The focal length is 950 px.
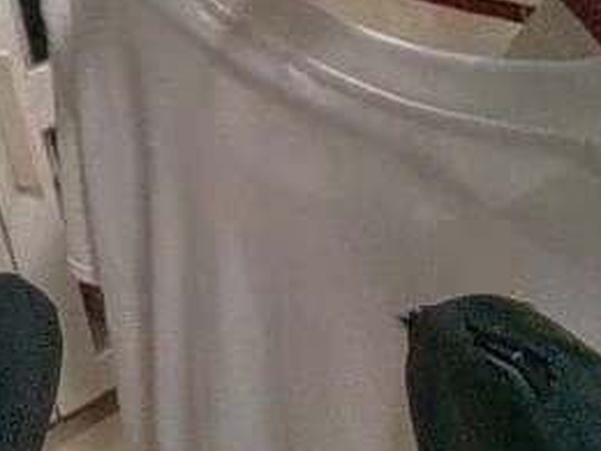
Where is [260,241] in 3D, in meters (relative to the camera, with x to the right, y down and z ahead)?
(-0.017, 0.006, 0.372)

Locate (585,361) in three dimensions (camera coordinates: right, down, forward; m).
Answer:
(0.024, 0.011, 0.083)

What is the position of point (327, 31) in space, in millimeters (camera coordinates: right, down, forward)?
(7, -60, 299)

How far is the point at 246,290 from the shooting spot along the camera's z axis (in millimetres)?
390

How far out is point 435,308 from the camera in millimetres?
98

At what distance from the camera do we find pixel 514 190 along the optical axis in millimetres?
286

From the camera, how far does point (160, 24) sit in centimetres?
35.4

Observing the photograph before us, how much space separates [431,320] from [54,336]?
0.039 m

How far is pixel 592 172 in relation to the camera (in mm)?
271

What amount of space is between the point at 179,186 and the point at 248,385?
9.4 centimetres

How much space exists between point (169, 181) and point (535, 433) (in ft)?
1.084

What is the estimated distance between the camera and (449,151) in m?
0.291

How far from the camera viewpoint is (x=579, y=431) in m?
0.075

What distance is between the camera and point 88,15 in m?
0.391

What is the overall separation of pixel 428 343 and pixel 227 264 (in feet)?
0.975

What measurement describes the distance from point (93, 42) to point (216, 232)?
0.098 metres

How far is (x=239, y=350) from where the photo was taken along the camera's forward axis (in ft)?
1.344
